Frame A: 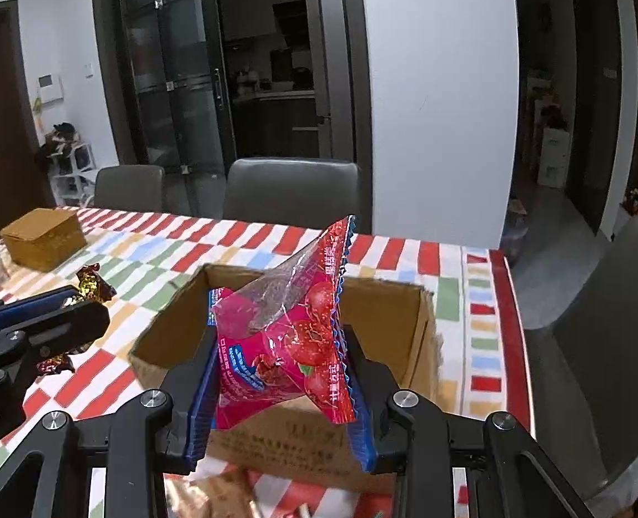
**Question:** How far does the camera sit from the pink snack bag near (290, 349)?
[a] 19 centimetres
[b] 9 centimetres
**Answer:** b

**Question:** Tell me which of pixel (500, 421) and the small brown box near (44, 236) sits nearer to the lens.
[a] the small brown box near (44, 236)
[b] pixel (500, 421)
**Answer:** b

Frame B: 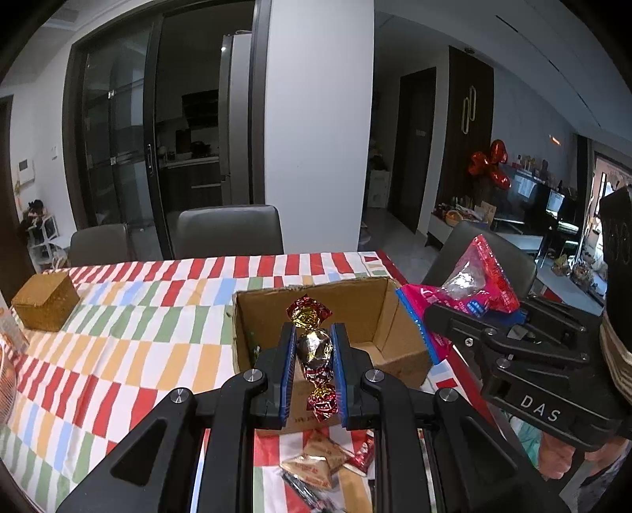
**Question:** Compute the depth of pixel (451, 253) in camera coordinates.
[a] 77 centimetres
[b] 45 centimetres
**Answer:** a

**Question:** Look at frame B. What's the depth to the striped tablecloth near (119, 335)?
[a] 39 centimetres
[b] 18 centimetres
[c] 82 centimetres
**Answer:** a

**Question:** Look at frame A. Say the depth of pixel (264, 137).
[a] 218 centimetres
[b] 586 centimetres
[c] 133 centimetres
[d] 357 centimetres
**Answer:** d

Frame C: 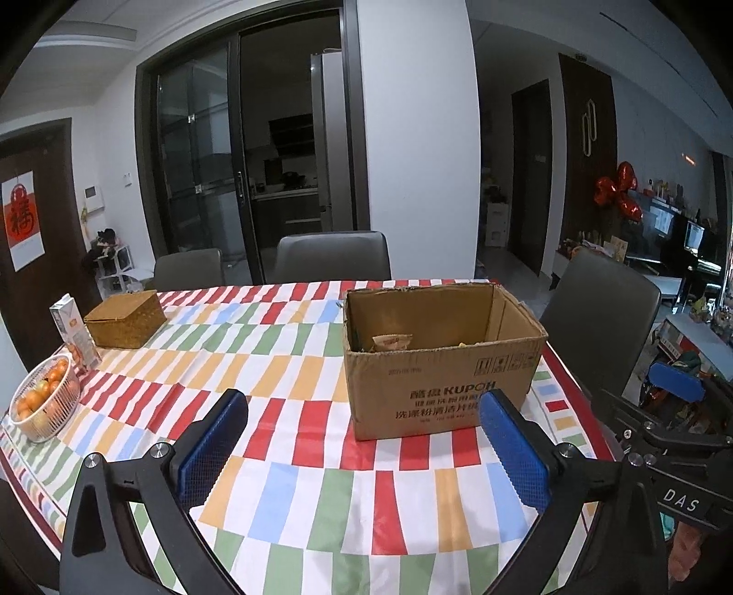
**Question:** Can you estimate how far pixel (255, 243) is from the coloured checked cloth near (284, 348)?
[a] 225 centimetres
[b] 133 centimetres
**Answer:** b

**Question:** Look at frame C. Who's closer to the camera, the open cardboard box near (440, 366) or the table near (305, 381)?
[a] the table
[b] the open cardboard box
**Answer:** b

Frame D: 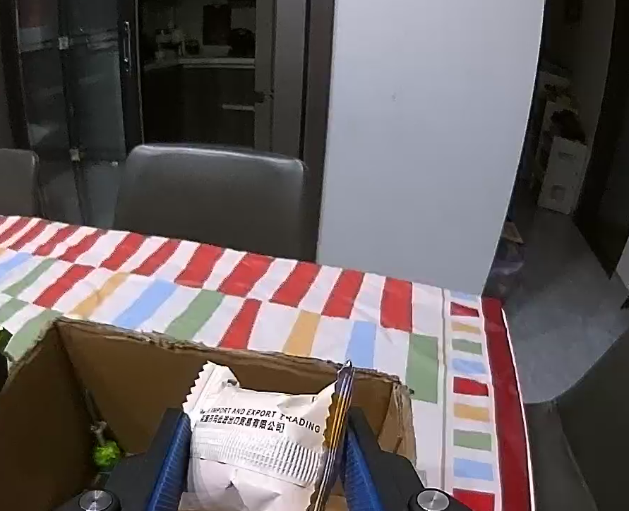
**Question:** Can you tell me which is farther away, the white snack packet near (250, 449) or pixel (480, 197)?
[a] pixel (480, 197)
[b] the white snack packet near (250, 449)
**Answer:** a

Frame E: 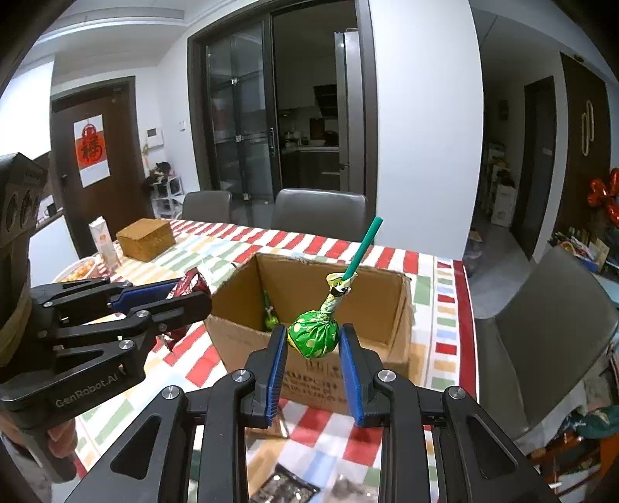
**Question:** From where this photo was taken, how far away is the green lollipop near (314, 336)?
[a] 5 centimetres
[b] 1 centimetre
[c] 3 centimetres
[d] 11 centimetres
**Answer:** d

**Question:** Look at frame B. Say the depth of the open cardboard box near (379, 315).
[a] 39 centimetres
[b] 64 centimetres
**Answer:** a

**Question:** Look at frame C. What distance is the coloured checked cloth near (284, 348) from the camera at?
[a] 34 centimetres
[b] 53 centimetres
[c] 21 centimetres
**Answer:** b

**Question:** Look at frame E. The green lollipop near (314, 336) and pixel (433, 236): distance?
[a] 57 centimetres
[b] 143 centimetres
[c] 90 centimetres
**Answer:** b

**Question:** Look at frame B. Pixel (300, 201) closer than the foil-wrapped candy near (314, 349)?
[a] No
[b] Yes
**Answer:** a

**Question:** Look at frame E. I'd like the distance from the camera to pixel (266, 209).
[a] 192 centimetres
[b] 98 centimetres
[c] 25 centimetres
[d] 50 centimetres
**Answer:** a

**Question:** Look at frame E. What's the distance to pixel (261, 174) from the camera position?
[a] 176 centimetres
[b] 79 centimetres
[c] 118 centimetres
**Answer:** a

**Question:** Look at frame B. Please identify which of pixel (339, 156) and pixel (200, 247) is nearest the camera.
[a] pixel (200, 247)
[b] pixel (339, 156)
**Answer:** a

